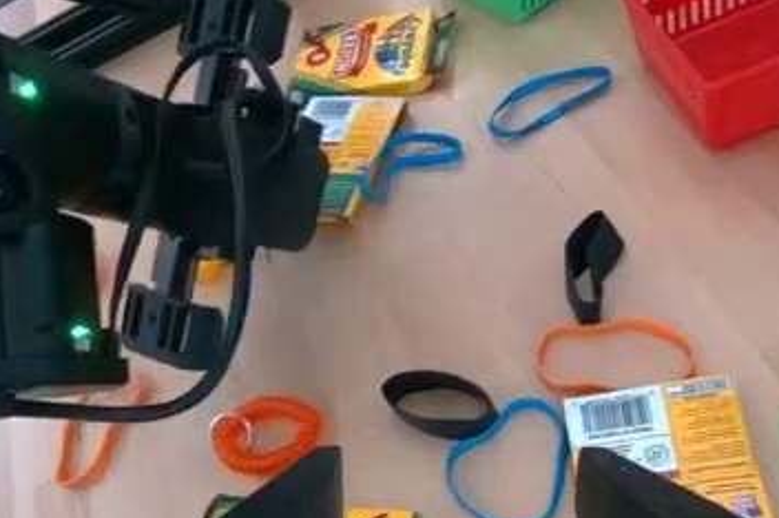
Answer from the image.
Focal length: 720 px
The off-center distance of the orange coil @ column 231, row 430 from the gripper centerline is 0.099 meters left.
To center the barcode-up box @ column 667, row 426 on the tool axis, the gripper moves 0.099 meters right and 0.076 meters down.
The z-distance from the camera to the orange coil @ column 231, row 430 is 0.371 meters.
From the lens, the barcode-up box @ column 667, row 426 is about 0.299 meters away.
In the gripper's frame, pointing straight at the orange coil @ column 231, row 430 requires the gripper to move down.
